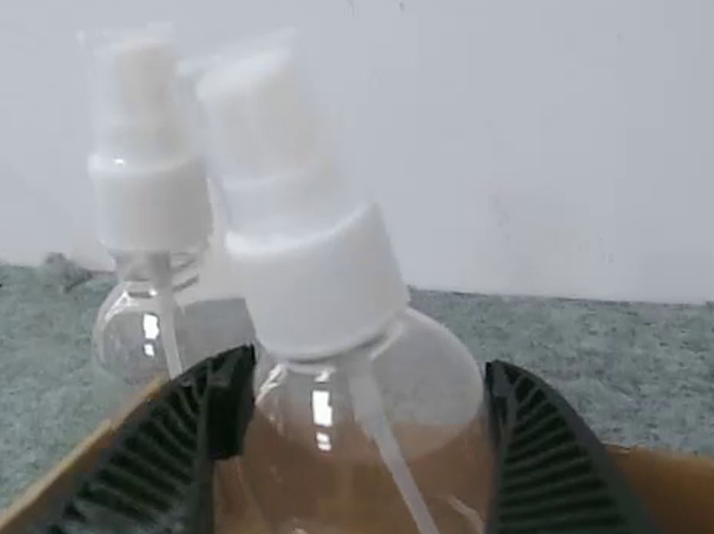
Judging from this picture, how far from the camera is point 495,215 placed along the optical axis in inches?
11.44

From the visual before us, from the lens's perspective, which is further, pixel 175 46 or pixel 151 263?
pixel 175 46

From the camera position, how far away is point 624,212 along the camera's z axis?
0.882 ft

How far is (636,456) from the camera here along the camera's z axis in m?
0.148

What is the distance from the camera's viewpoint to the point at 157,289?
145 millimetres

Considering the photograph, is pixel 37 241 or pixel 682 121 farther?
pixel 37 241

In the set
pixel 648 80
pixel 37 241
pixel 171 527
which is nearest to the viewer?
pixel 171 527

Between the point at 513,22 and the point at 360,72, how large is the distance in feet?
0.217

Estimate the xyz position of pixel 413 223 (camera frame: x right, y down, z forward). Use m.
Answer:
(0.025, -0.020, 0.308)

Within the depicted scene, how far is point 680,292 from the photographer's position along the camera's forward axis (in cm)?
27.6

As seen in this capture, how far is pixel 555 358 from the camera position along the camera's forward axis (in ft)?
0.859

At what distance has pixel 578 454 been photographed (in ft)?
0.331

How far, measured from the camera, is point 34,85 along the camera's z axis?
1.179 feet

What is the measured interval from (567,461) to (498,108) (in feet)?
0.632

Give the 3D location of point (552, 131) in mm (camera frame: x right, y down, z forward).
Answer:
(75, -52, 264)

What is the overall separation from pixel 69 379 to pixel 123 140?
0.217 meters

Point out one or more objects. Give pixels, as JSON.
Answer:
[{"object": "bottle", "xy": [314, 263]}]

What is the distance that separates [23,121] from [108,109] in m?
0.290
